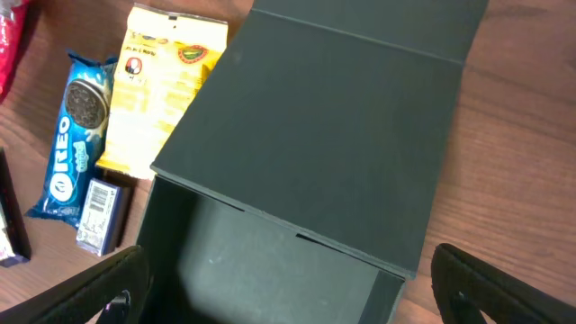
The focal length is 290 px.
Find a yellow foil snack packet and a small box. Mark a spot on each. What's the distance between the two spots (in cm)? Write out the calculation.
Yellow foil snack packet: at (175, 41), depth ≈ 27.9 cm
Small box: at (106, 196), depth ≈ 30.4 cm
Offset across the image ≈ 17.2 cm
Depth offset = 30.4 - 27.9 = 2.5 cm
Total distance = sqrt(offset across the image^2 + depth offset^2) = sqrt(17.2^2 + 2.5^2) = 17.4 cm
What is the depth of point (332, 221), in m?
0.20
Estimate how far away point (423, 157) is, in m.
0.21
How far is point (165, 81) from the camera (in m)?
0.28
